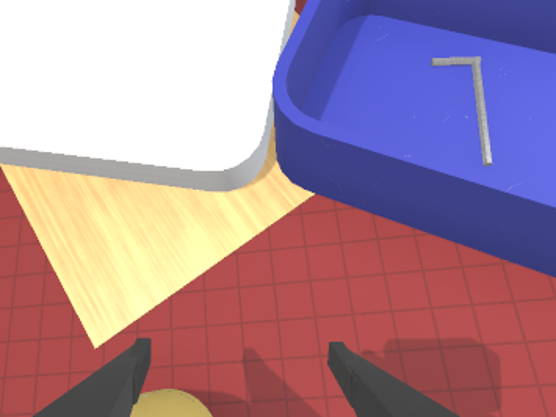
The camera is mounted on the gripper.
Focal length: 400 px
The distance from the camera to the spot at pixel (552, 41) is 30.5 centimetres.
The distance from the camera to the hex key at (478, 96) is 29.7 centimetres.
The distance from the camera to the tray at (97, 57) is 32.7 centimetres.
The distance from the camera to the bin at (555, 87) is 30.3 centimetres.
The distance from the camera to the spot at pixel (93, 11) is 34.5 centimetres.
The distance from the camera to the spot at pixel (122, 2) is 34.8 centimetres.
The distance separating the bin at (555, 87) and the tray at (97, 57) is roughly 34.2 centimetres.
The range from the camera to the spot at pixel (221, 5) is 34.1 centimetres.
